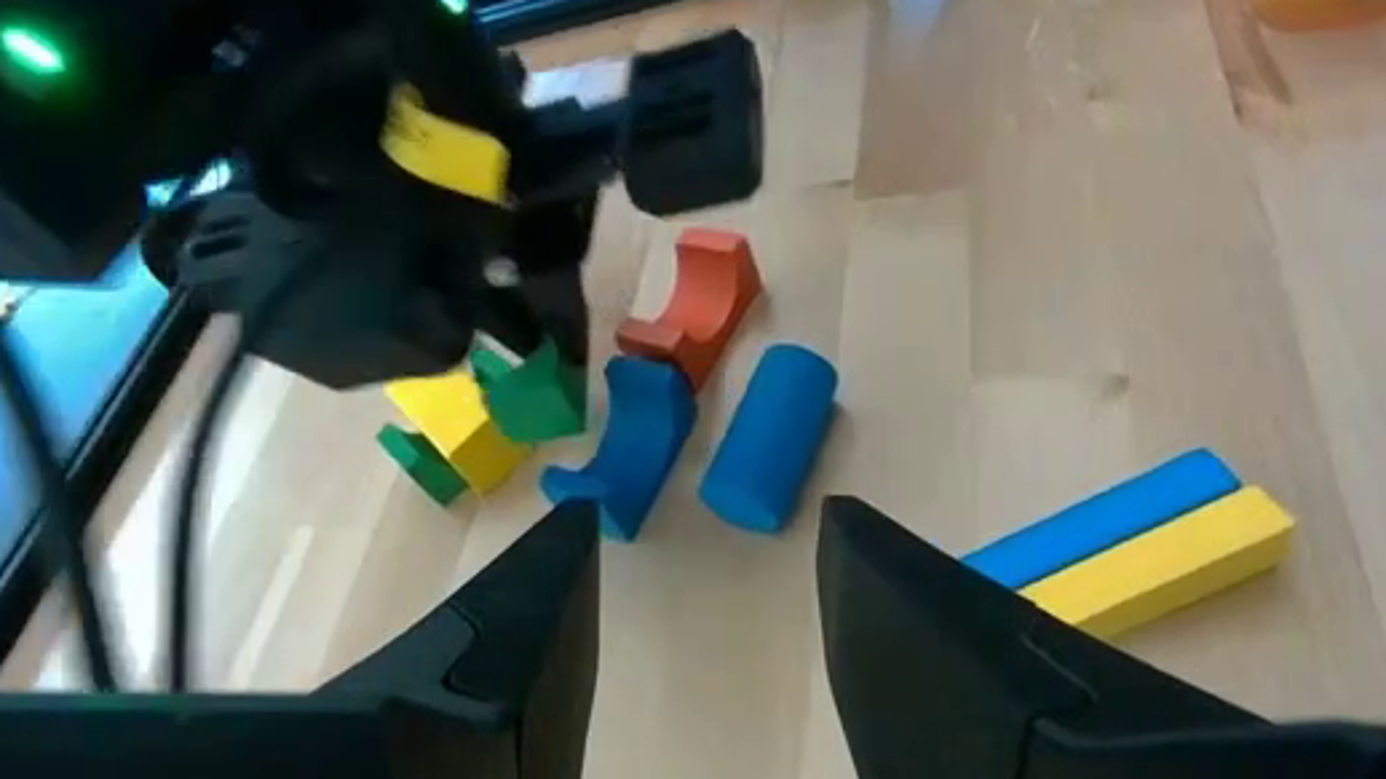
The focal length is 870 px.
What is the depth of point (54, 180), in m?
0.140
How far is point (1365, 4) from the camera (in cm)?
32.3
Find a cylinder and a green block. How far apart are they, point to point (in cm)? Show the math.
Cylinder: pixel (766, 453), depth ≈ 28.7 cm
Green block: pixel (410, 448), depth ≈ 34.5 cm
Difference in the image plane ≈ 13.1 cm
Depth difference = 34.5 - 28.7 = 5.8 cm
Total distance = √(difference in the image plane² + depth difference²) = √(13.1² + 5.8²) = 14.3 cm
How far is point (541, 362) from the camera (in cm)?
30.5
